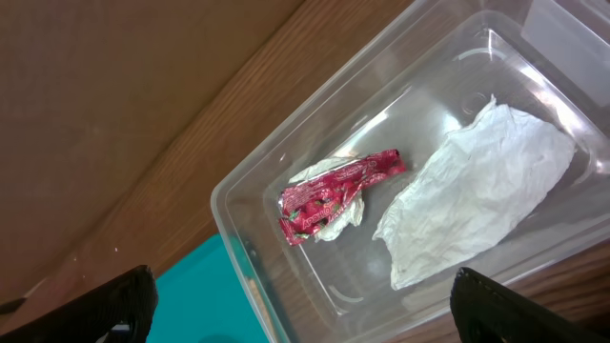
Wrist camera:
Input: How much more must the gripper move forward for its fingers to be level with the white napkin near x=498, y=163? Answer in a sentence.
Output: In the gripper's forward direction, the gap from the tips to the white napkin near x=498, y=163 measures 17.1 cm.
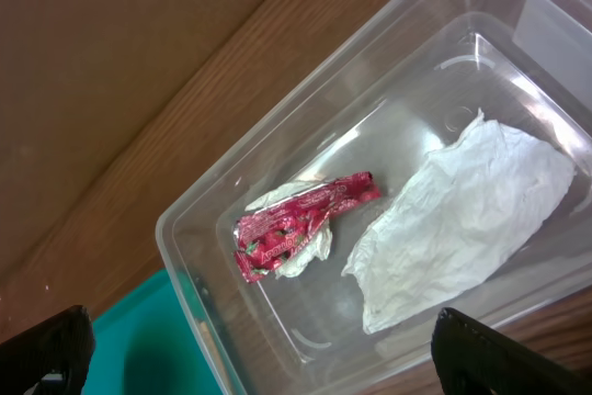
Input: How much more must the gripper move forward for its fingers to be level with the red wrapper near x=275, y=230? Answer in a sentence.
Output: In the gripper's forward direction, the gap from the tips to the red wrapper measures 20.2 cm.
